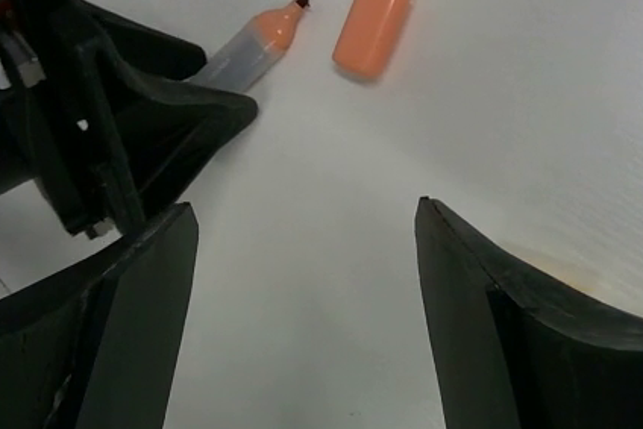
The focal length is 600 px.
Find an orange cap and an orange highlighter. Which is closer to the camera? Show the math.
Orange cap: pixel (364, 49), depth: about 25.4 cm
Orange highlighter: pixel (264, 41), depth: about 29.1 cm
Comparison: 25.4 < 29.1
Closer: orange cap
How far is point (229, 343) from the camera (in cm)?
29.5
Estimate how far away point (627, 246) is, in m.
0.219
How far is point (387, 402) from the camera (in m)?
0.257
